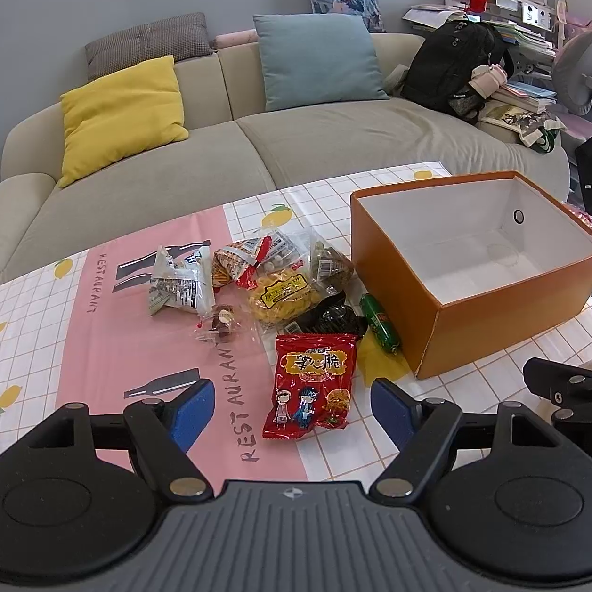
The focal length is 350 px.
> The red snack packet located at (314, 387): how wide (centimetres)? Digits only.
8.0
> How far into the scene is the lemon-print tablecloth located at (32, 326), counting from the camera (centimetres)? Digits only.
49.4
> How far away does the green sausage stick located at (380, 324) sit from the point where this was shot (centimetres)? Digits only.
39.7
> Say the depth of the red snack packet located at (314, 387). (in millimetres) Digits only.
344
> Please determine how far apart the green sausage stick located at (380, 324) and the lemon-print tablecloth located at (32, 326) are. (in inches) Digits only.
22.5
